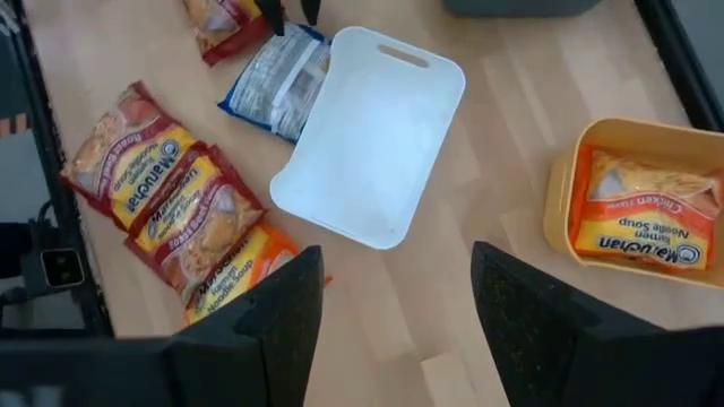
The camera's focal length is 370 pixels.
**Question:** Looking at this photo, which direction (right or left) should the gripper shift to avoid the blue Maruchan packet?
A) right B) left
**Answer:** A

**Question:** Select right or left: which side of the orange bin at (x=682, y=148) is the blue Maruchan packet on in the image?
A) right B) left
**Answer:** B

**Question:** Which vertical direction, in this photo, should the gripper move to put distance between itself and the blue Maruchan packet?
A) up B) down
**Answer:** B

